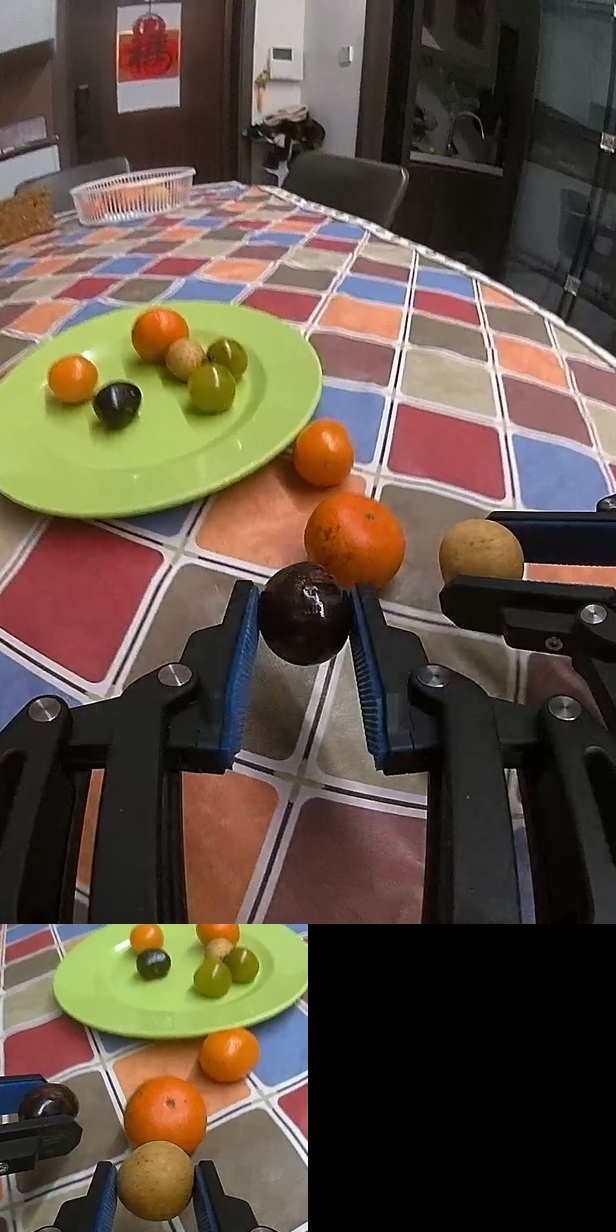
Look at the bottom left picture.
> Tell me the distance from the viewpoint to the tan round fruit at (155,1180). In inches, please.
4.1
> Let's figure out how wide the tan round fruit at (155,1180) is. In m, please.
0.025
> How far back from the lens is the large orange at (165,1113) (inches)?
6.1
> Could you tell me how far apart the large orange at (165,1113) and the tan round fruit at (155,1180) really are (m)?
0.052
